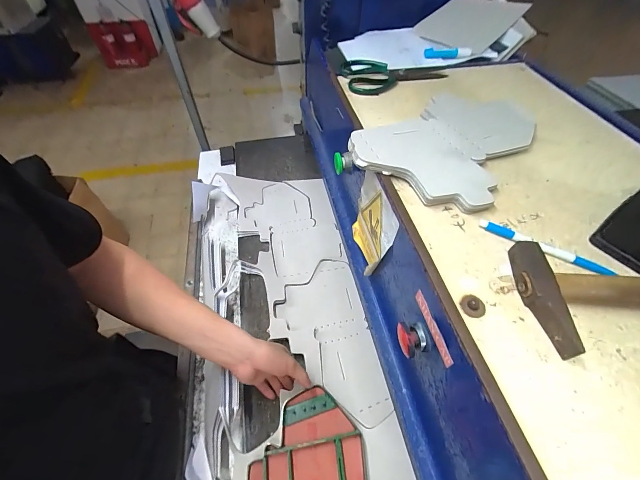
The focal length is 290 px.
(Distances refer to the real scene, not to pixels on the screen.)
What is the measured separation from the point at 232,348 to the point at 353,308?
0.272 meters

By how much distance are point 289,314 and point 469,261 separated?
1.189 feet

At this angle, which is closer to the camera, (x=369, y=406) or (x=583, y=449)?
(x=583, y=449)

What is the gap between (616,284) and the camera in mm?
278

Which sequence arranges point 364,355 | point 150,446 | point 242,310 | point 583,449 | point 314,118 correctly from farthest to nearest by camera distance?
point 314,118
point 242,310
point 364,355
point 150,446
point 583,449

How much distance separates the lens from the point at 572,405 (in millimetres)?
235

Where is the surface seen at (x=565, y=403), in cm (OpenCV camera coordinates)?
(20.1, 13.4, 23.6)

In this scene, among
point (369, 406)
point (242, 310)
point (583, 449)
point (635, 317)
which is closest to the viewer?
point (583, 449)

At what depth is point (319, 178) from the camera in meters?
0.822

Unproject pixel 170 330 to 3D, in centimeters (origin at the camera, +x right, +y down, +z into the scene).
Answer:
(-20.3, 12.2, 39.2)

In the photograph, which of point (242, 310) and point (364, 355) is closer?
point (364, 355)

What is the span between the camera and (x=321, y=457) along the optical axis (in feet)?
1.423

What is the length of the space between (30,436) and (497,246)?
494mm

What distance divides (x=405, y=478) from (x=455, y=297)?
13.28 inches

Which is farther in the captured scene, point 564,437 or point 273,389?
point 273,389

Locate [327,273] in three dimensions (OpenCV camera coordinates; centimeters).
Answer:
(1.8, 7.6, 64.4)

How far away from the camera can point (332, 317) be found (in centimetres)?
58.0

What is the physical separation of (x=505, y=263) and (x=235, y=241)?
0.585 meters

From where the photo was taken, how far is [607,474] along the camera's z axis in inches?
8.21

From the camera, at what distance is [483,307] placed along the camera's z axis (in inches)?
11.22

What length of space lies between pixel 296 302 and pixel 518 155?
46.2 centimetres

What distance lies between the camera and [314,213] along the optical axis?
2.431ft

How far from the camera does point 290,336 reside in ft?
1.759
